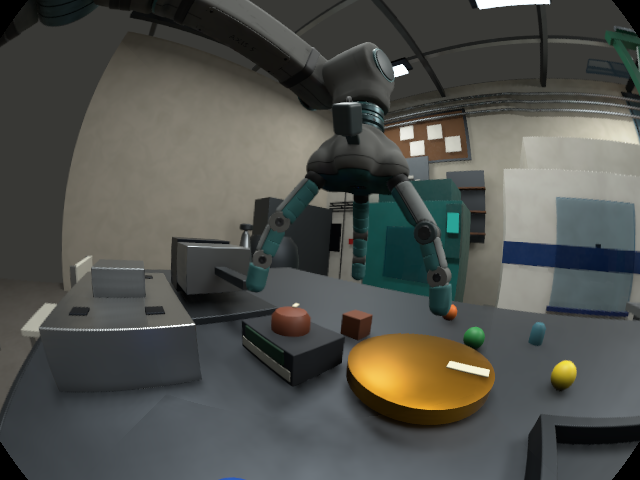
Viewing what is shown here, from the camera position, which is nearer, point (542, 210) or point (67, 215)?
point (542, 210)

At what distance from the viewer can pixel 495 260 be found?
336.6cm

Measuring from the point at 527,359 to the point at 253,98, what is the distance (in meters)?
5.207

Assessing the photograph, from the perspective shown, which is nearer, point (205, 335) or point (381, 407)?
point (381, 407)

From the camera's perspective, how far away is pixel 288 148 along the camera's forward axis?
474.6cm

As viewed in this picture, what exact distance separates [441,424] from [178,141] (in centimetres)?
427.5

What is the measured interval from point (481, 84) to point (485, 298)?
15.071ft

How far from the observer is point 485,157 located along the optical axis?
3.489 metres

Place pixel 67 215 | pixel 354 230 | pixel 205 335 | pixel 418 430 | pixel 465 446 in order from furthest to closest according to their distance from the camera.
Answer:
pixel 67 215 → pixel 205 335 → pixel 354 230 → pixel 418 430 → pixel 465 446

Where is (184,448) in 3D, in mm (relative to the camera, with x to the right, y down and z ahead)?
(-131, 201, 125)

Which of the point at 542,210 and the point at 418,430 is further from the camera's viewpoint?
the point at 542,210

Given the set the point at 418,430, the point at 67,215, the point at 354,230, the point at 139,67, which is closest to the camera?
the point at 418,430

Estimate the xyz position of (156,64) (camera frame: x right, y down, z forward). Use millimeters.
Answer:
(-2902, -3115, 2427)

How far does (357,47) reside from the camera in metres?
0.216

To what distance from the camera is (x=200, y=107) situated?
323.8 cm

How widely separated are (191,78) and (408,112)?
4848 mm

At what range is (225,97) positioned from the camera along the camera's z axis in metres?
3.545

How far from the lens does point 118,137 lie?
2.305 meters

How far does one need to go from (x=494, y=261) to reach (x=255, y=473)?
465.7 cm

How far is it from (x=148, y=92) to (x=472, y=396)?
468.4 centimetres

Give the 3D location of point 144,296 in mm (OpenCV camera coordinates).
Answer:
(-295, 95, 296)

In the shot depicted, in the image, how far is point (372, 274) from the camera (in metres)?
3.231

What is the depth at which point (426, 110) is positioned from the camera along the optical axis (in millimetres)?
4235
